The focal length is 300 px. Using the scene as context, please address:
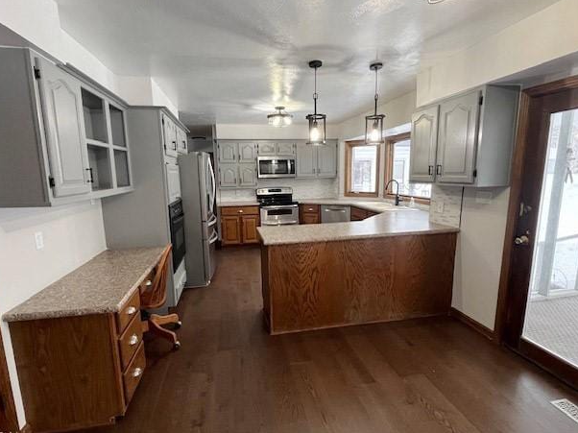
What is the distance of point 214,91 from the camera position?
11.5 feet

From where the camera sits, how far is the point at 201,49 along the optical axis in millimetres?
2324

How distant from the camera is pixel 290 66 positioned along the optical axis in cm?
276

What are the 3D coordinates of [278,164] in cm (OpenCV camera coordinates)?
(-20, -101, 577)

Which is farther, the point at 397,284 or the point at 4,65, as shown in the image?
the point at 397,284

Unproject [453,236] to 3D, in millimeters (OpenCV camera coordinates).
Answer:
(1595, 197, 2914)

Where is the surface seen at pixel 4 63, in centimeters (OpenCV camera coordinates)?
(-136, -73, 139)

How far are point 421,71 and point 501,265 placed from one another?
196cm

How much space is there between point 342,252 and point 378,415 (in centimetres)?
126

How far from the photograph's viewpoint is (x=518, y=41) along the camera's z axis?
2.04 m

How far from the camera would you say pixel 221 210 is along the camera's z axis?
5520 mm

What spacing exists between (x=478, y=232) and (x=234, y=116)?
395 cm

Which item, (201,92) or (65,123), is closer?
(65,123)

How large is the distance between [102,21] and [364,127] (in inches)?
149

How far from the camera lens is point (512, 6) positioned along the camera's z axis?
1.85 meters

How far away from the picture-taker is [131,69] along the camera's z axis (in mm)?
2712

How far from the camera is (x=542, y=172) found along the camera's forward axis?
2189 millimetres

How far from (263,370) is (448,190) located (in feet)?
7.81

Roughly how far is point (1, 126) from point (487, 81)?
3.08 m

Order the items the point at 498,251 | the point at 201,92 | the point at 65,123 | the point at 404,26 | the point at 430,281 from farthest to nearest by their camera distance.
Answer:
the point at 201,92 → the point at 430,281 → the point at 498,251 → the point at 404,26 → the point at 65,123

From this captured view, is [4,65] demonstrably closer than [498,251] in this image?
Yes

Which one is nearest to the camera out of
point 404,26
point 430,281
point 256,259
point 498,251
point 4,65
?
point 4,65

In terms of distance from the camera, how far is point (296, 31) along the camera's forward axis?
6.81 ft
